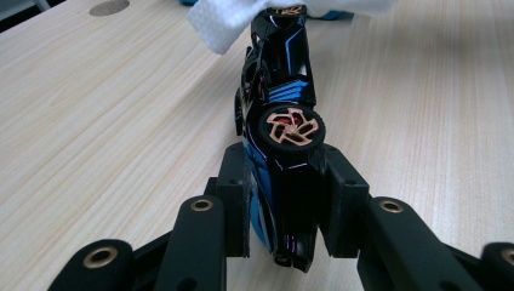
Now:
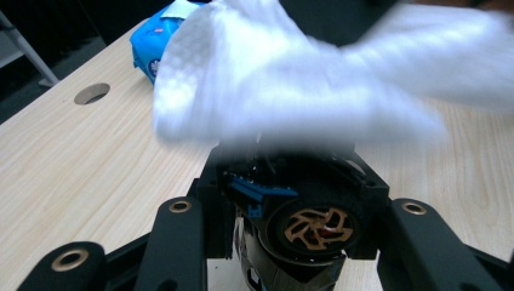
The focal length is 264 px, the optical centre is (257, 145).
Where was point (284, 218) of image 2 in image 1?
moved
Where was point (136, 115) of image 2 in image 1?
[159, 26]
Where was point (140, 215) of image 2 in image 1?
[162, 114]
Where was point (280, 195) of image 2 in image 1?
moved
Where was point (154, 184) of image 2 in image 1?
[180, 87]
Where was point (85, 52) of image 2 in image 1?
hidden
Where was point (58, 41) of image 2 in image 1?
out of view
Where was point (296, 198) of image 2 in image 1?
moved
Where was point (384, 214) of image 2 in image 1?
on the gripper
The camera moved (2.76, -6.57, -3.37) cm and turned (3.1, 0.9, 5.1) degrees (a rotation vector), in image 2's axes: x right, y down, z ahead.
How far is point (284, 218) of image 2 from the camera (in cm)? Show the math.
In image 1: it moved, so can't triangulate
Depth ~ 7.2 cm
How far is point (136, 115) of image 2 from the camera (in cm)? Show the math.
In image 1: (159, 26)
Lens distortion: small
Without the rotation = (159, 26) rotated by (-3.1, -0.9, -5.1) degrees = (147, 51)
Parallax in y = 51 - 115 = -64 px
Pixels from centre = 51 - 145 = -94 px
Depth = (focal length * move down - pixels from centre * move ahead) / parallax = (264 * (-6.57) - (-94) * (-3.37)) / (-64) = (-1734.48 - 316.78) / (-64) = -2051.26 / (-64) = 32.1 cm
